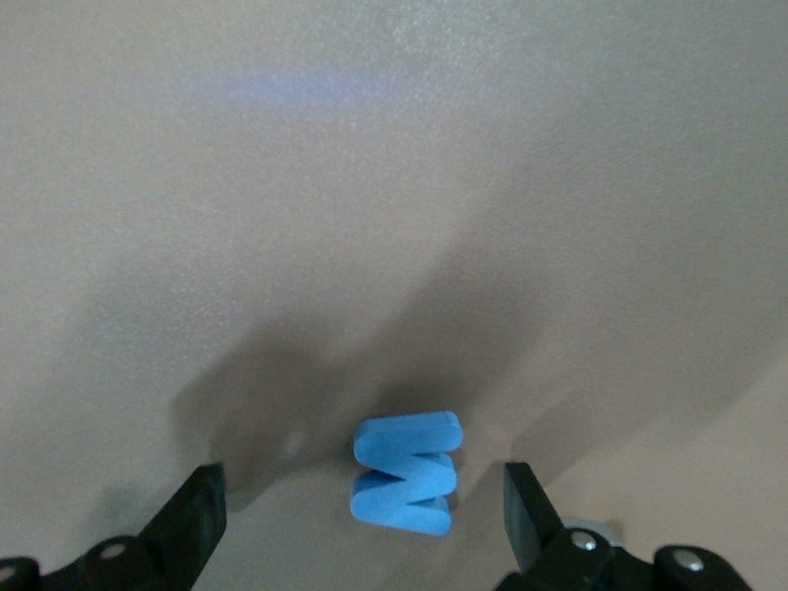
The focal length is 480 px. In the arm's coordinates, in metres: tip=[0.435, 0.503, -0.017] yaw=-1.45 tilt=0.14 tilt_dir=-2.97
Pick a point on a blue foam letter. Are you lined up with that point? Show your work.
Blue foam letter: at (409, 483)
Going straight down, the gripper lands at: (365, 470)
Offset right in the image ≈ 0.014 m
Offset up in the image ≈ 0.011 m (measured parallel to the ground, though from here the point appears below the landing spot)
Image right, in the arm's axes = (cos(yaw), sin(yaw)) = (cos(-1.45), sin(-1.45)) = (0.121, -0.993)
Image up, in the arm's axes = (-sin(yaw), cos(yaw)) = (0.993, 0.121)
Move = offset right · image right + offset up · image up = 0.014 · (0.121, -0.993) + 0.011 · (0.993, 0.121) = (0.013, -0.013) m
New position = tip + move = (0.435, 0.503) + (0.013, -0.013) = (0.448, 0.490) m
Length of the move = √(0.013² + (-0.013)²) = 0.018 m
Lined up (within 0.02 m)? 0.018 < 0.02, so yes
